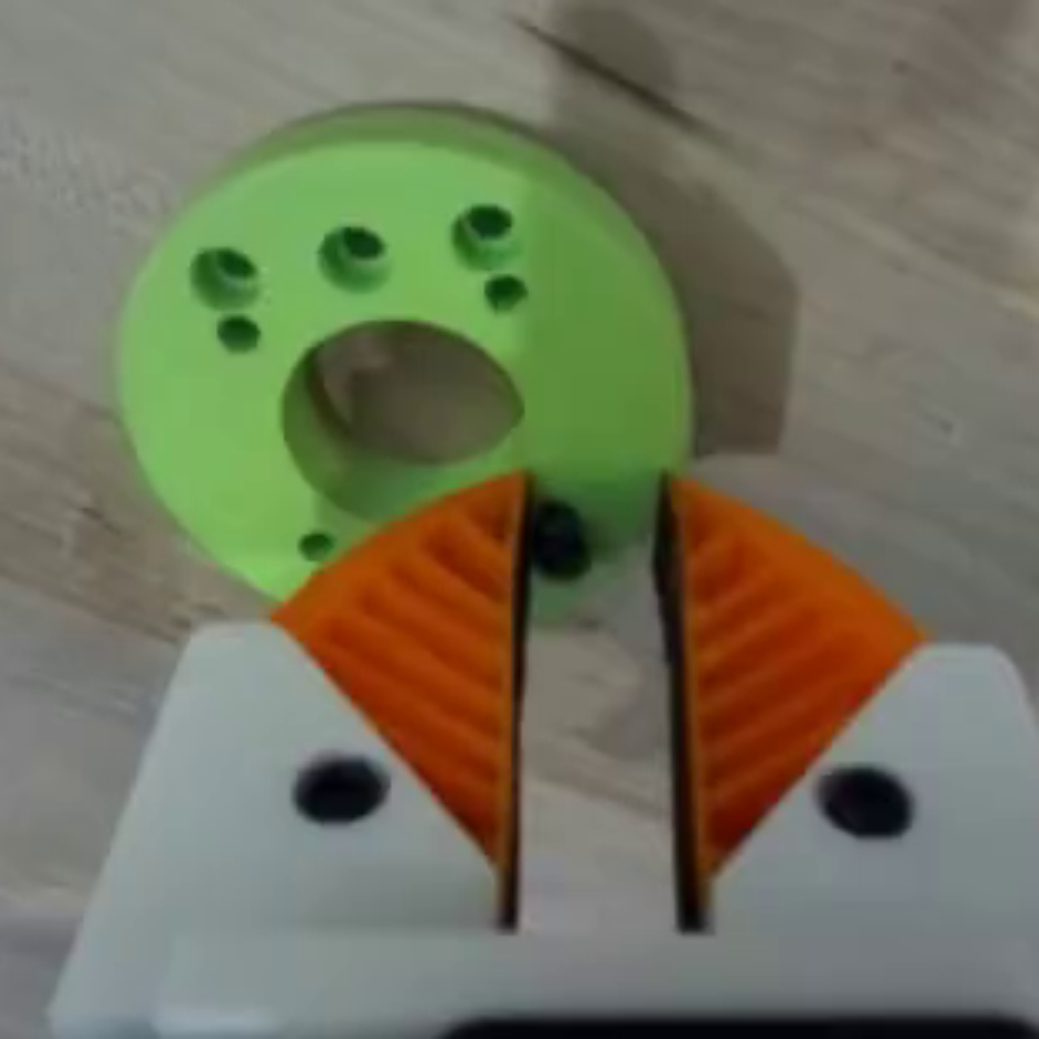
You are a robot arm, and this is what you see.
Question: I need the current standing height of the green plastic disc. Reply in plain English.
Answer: It stands 2.7 cm high.

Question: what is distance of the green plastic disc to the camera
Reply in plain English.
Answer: It's about 17.9 cm away.

